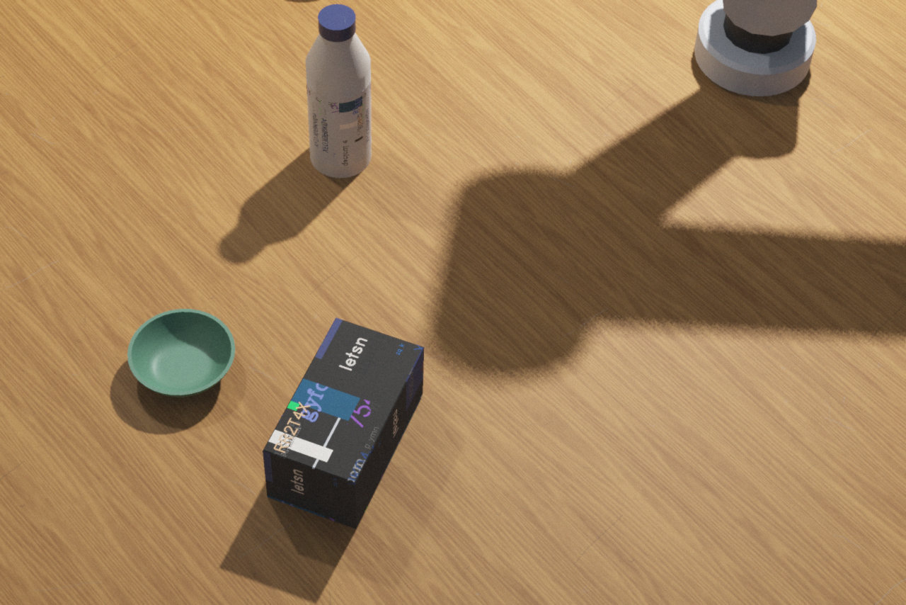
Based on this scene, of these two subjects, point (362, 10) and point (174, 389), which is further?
point (362, 10)

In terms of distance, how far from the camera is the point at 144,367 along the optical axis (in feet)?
4.621

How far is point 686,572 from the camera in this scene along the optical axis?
1.322 metres

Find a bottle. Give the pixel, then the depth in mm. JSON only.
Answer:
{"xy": [339, 95], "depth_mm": 1469}

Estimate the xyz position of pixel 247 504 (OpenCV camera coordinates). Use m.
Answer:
(-0.153, 0.150, 1.347)

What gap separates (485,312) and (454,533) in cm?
20.8

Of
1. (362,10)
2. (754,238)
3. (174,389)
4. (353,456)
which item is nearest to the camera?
(353,456)

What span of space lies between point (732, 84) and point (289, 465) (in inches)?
22.56

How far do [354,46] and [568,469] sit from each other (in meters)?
0.379

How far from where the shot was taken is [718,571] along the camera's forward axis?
132.4cm

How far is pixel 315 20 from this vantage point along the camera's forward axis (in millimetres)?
1665

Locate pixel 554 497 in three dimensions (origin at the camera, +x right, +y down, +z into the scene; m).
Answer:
(0.076, 0.146, 1.358)

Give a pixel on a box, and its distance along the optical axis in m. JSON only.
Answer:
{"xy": [344, 423], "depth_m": 1.316}

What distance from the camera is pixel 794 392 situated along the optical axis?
1424 millimetres

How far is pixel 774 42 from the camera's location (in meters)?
1.597

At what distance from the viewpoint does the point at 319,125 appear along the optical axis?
1.504m

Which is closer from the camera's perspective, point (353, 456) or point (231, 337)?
point (353, 456)

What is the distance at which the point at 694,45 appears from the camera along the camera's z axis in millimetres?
1651

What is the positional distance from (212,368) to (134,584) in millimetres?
193
